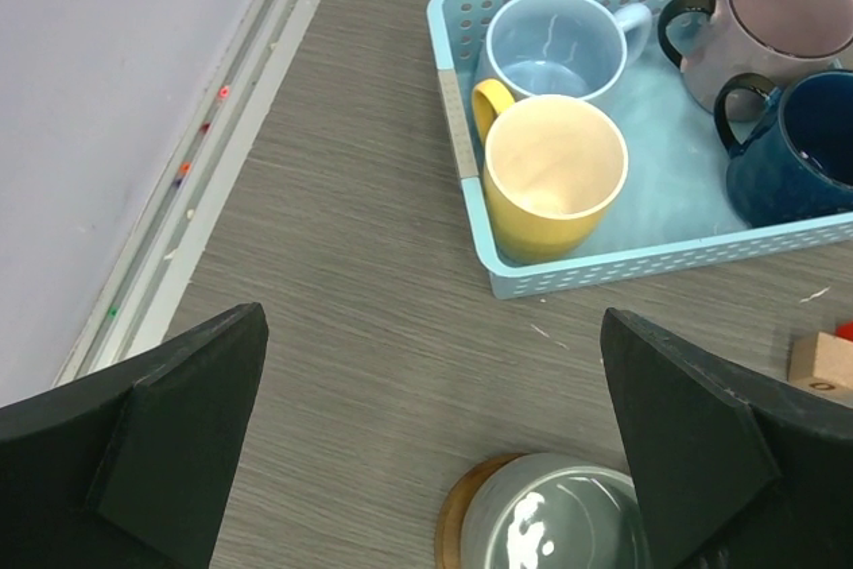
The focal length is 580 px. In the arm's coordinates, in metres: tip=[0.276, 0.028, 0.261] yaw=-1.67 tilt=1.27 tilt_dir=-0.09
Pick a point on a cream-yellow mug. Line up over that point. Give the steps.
Cream-yellow mug: pixel (554, 171)
Going straight down, the gripper lands at: (437, 424)
Error right in the image ≈ 0.069 m
Error up in the image ≈ 0.132 m
Image right, in the arm's axes = (cos(yaw), sin(yaw)) = (cos(-1.67), sin(-1.67)) = (-0.099, -0.995)
Image up, in the arm's axes = (-sin(yaw), cos(yaw)) = (0.995, -0.099)
Move = error right × image right + error up × image up = 0.069 × (-0.099, -0.995) + 0.132 × (0.995, -0.099) = (0.125, -0.082) m
New position = tip + move = (0.276, 0.028) + (0.125, -0.082) = (0.401, -0.054) m
Length of the move = √(0.125² + (-0.082)²) = 0.149 m
Already lined up (within 0.02 m)? 0.149 ≥ 0.02, so no
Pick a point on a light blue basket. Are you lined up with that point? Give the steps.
Light blue basket: pixel (674, 201)
Going straight down, the gripper lands at: (437, 424)
Error right in the image ≈ 0.174 m
Error up in the image ≈ 0.155 m
Image right, in the arm's axes = (cos(yaw), sin(yaw)) = (cos(-1.67), sin(-1.67)) = (-0.099, -0.995)
Image up, in the arm's axes = (-sin(yaw), cos(yaw)) = (0.995, -0.099)
Move = error right × image right + error up × image up = 0.174 × (-0.099, -0.995) + 0.155 × (0.995, -0.099) = (0.137, -0.188) m
New position = tip + move = (0.276, 0.028) + (0.137, -0.188) = (0.413, -0.160) m
Length of the move = √(0.137² + (-0.188)²) = 0.233 m
Lined up (within 0.02 m)? 0.233 ≥ 0.02, so no
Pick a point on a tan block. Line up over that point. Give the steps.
Tan block: pixel (829, 359)
Going straight down, the gripper lands at: (437, 424)
Error right in the image ≈ 0.244 m
Error up in the image ≈ 0.034 m
Image right, in the arm's axes = (cos(yaw), sin(yaw)) = (cos(-1.67), sin(-1.67)) = (-0.099, -0.995)
Image up, in the arm's axes = (-sin(yaw), cos(yaw)) = (0.995, -0.099)
Move = error right × image right + error up × image up = 0.244 × (-0.099, -0.995) + 0.034 × (0.995, -0.099) = (0.010, -0.246) m
New position = tip + move = (0.276, 0.028) + (0.010, -0.246) = (0.286, -0.218) m
Length of the move = √(0.010² + (-0.246)²) = 0.246 m
Already lined up (within 0.02 m)? 0.246 ≥ 0.02, so no
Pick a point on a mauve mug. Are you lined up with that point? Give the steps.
Mauve mug: pixel (784, 12)
Going straight down, the gripper lands at: (437, 424)
Error right in the image ≈ 0.233 m
Error up in the image ≈ 0.253 m
Image right, in the arm's axes = (cos(yaw), sin(yaw)) = (cos(-1.67), sin(-1.67)) = (-0.099, -0.995)
Image up, in the arm's axes = (-sin(yaw), cos(yaw)) = (0.995, -0.099)
Move = error right × image right + error up × image up = 0.233 × (-0.099, -0.995) + 0.253 × (0.995, -0.099) = (0.229, -0.257) m
New position = tip + move = (0.276, 0.028) + (0.229, -0.257) = (0.505, -0.229) m
Length of the move = √(0.229² + (-0.257)²) = 0.344 m
Lined up (within 0.02 m)? 0.344 ≥ 0.02, so no
